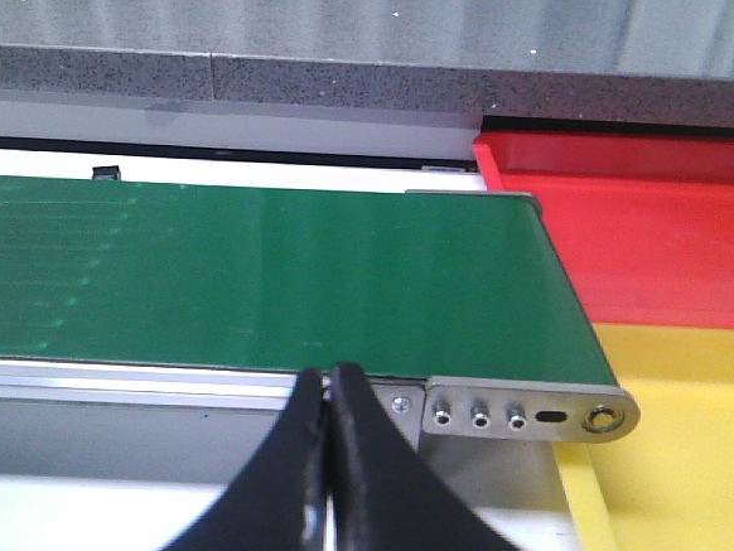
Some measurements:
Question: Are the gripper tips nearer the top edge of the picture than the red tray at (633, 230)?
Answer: no

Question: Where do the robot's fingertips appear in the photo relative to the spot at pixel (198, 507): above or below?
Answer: above

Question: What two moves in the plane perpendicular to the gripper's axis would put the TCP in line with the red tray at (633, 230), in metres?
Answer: 0.223 right, then 0.082 down

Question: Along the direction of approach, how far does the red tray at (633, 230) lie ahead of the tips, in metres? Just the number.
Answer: 0.344

